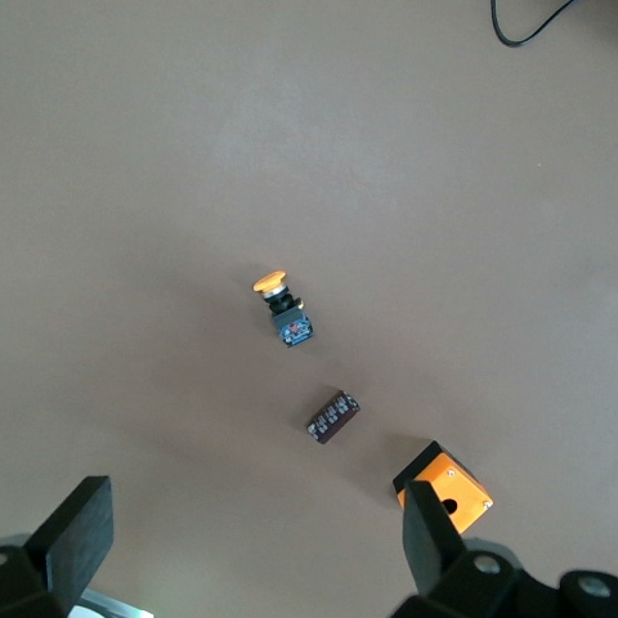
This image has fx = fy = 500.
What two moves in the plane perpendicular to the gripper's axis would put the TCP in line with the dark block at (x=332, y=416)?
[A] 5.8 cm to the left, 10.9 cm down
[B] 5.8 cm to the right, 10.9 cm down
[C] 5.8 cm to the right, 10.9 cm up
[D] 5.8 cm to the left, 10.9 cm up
B
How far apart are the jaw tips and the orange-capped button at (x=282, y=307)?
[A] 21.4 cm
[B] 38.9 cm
B
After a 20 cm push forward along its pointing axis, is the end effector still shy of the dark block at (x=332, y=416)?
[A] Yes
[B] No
A
